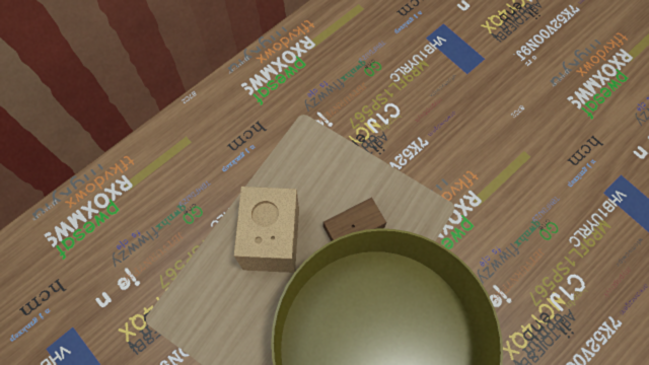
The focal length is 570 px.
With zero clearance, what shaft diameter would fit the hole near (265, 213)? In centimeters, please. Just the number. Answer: 3.1
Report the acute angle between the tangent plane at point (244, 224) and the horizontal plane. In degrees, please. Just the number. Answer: 0
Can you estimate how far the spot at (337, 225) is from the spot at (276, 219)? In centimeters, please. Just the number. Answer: 8.2
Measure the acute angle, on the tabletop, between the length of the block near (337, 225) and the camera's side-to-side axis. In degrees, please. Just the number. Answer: 28
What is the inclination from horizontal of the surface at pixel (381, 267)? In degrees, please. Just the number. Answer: 0
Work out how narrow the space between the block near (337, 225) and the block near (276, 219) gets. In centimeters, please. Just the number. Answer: 3.1
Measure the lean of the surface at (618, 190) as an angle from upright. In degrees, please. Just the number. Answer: 90
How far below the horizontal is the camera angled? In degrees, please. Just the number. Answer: 70
